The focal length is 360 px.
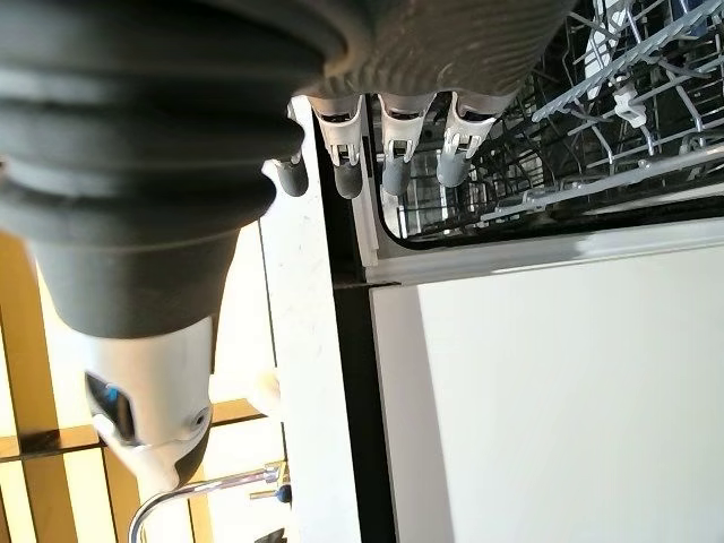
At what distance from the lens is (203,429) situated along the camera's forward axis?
0.083 metres

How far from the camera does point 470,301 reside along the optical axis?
239mm

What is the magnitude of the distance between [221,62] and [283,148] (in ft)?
0.055

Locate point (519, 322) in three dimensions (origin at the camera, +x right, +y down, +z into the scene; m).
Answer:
(0.120, 0.023, 0.244)

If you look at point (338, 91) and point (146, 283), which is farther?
point (338, 91)

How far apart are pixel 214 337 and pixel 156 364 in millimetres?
12

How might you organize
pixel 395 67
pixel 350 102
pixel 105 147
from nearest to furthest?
1. pixel 105 147
2. pixel 395 67
3. pixel 350 102

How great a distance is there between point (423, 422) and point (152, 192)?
0.219 m

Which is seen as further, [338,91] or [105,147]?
[338,91]

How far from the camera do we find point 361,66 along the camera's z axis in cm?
6.6

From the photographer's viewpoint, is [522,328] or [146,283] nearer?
[146,283]

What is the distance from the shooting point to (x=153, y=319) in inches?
2.34

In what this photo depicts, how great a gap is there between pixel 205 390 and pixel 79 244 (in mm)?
42

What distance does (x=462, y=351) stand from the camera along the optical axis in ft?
0.775

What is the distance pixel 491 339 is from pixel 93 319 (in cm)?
23.2

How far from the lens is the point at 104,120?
0.041 m

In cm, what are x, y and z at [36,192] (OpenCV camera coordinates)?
(-4.0, -1.3, 4.6)

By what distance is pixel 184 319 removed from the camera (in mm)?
63

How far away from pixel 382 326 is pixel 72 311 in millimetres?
187

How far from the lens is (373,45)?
6.2cm

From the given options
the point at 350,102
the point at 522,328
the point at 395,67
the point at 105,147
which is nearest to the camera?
the point at 105,147

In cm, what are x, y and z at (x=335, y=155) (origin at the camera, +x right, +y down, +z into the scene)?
(-0.4, -6.0, 16.1)

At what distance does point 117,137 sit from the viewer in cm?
4.2
